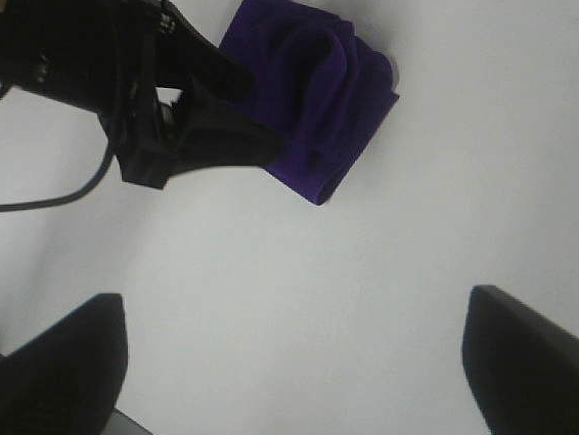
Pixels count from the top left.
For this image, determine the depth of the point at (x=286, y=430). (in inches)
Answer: 16.3 in.
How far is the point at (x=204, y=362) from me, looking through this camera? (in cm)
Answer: 44.6 cm.
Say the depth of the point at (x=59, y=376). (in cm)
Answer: 9.1 cm.
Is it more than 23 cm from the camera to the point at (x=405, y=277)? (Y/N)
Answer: Y.
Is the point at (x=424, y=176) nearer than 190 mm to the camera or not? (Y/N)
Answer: N.
